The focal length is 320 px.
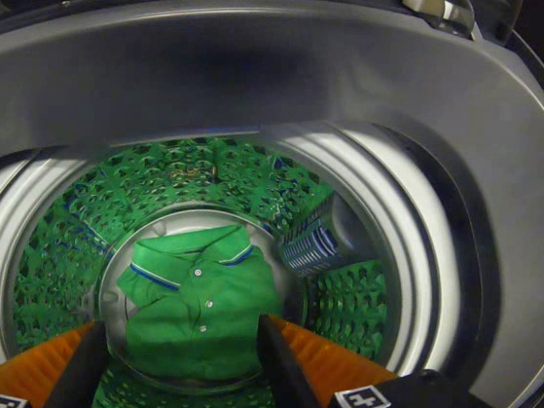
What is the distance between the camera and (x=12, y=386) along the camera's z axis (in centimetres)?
6.0

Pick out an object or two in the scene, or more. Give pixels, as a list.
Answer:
- green polo shirt [196, 313]
- pale latch [430, 3]
- washing machine drum [173, 197]

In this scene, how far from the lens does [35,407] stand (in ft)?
0.178

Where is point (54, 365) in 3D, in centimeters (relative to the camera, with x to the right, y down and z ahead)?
(-7.5, 7.2, 8.4)

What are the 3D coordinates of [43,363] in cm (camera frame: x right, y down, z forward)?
(-8.0, 7.1, 8.2)

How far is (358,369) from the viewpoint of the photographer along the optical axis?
10.1 centimetres

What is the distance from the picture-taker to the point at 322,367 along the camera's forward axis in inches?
4.10

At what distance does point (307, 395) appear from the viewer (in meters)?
0.084

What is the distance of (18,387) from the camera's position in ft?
0.201

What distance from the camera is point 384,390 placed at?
7.4cm

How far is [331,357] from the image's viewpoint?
11.3 centimetres
